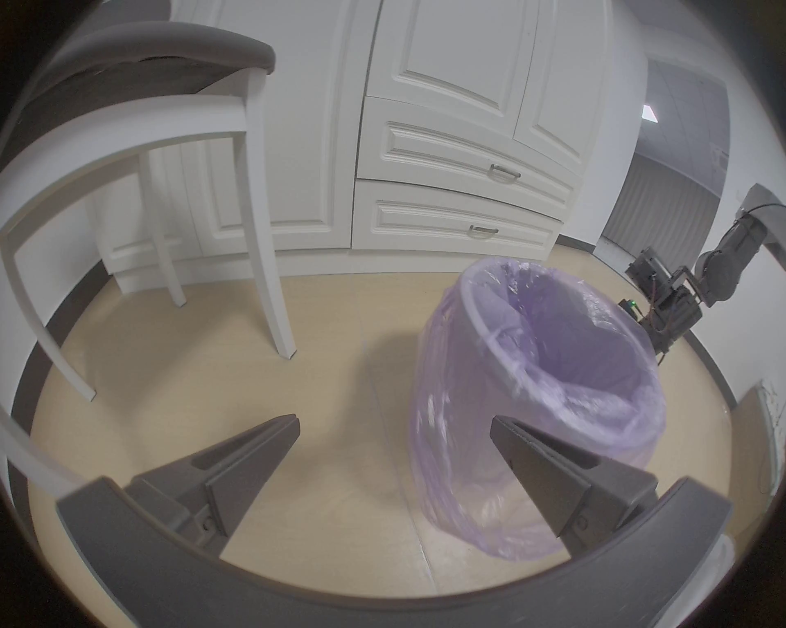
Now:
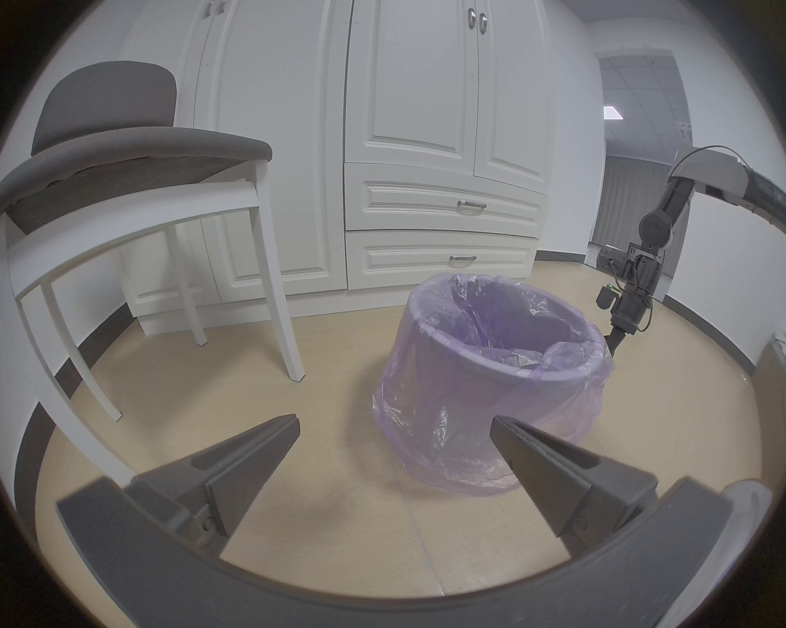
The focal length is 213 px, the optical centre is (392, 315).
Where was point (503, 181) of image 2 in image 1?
[542, 153]
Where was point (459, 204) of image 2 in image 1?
[492, 167]
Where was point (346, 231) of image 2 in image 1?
[357, 179]
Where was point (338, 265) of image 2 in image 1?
[343, 219]
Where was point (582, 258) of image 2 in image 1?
[592, 248]
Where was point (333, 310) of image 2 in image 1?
[331, 270]
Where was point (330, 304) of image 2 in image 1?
[328, 264]
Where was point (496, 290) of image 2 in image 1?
[544, 284]
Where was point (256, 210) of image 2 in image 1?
[242, 137]
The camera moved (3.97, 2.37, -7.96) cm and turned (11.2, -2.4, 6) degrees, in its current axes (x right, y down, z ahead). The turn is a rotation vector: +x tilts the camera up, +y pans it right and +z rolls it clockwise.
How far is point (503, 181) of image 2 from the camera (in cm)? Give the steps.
Match in image 1: (542, 153)
Lens distortion: too large to triangulate
Depth by eye ≈ 60.4 cm
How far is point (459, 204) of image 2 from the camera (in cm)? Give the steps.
Match in image 1: (492, 167)
Lens distortion: too large to triangulate
Depth by eye ≈ 60.6 cm
